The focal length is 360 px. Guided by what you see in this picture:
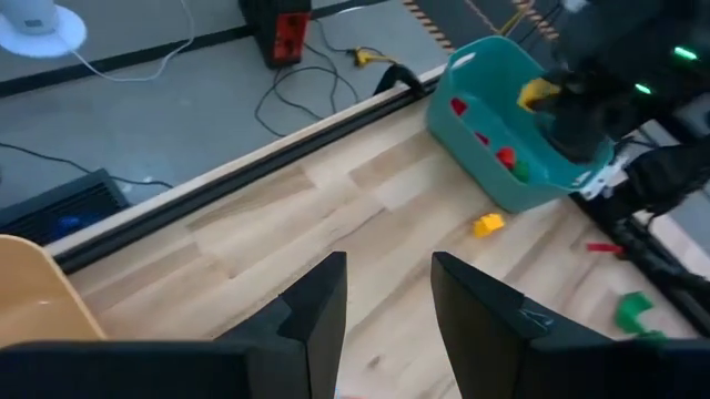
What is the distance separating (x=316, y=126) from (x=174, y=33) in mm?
1473

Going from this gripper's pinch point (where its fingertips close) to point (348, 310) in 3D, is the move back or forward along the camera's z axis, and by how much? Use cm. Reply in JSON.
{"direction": "forward", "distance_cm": 33.7}

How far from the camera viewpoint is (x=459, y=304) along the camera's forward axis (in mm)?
83

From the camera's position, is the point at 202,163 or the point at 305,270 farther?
the point at 202,163

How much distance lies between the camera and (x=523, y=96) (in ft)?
1.57

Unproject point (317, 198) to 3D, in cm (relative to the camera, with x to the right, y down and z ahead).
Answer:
(-5.6, -0.6, 50.3)

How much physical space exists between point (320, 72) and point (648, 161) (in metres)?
1.49

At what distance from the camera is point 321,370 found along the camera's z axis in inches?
2.79

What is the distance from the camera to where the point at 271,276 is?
0.44 meters

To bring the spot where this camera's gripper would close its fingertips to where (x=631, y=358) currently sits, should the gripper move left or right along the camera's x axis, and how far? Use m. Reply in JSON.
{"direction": "right", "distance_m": 0.018}

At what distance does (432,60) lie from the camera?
2058 mm

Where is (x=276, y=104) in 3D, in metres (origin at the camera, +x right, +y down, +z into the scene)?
(-0.364, -0.440, 1.605)

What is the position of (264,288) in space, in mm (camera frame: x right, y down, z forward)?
(-112, 102, 429)

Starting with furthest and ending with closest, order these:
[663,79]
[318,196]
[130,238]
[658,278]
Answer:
[658,278] > [318,196] > [130,238] > [663,79]

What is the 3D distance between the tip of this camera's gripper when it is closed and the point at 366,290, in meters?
0.37

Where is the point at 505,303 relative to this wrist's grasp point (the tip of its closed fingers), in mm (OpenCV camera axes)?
(19, 1, -38)

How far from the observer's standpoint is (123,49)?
4.936 ft

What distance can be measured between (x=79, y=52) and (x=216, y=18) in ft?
1.99

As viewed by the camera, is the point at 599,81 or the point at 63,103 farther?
the point at 63,103

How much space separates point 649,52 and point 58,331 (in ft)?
1.97

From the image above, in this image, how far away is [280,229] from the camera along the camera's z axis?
467 mm

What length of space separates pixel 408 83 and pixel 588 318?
47.7 centimetres

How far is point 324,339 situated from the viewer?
2.83 inches

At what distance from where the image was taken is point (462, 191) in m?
0.59

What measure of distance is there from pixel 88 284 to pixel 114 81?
54.54 inches

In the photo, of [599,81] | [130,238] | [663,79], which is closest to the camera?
[663,79]

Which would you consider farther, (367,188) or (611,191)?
(611,191)
